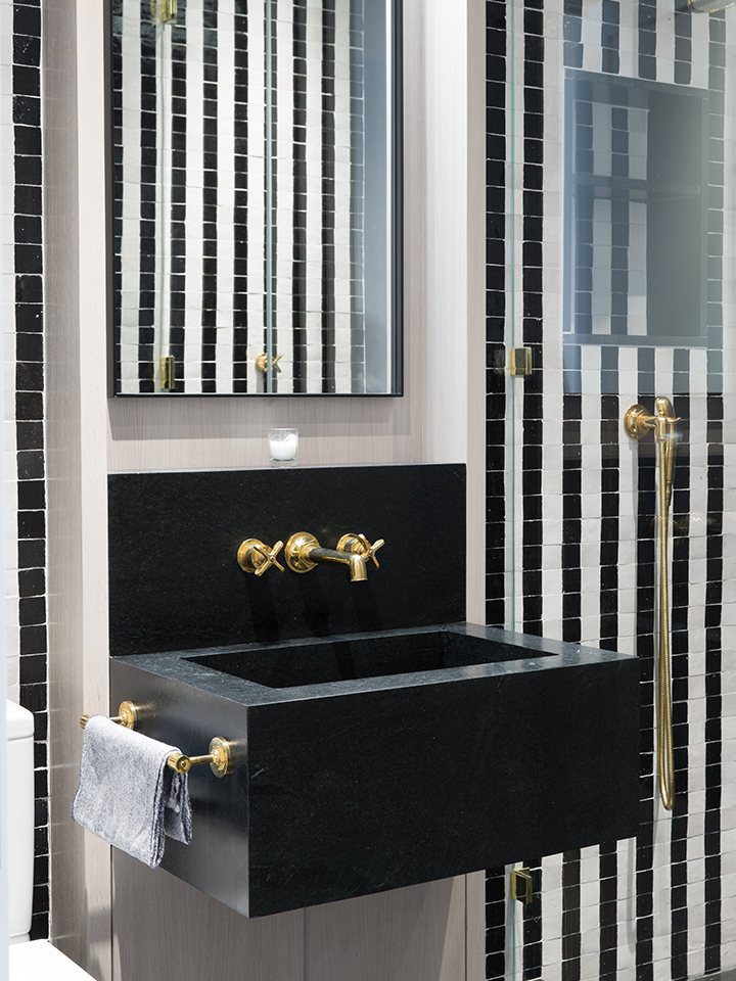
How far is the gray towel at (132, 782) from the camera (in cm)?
170.8
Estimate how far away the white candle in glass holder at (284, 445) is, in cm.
211.7
